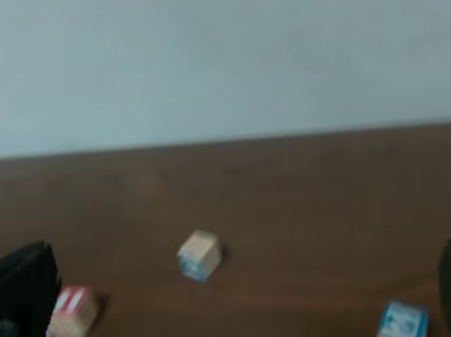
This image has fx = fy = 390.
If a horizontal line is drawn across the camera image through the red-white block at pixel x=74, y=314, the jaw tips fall above it.
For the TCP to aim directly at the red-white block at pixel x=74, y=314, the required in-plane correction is 152 mm to the left and 229 mm down.
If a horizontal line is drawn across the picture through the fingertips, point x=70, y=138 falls above it.
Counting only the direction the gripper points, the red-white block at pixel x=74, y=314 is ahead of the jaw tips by 176 mm.
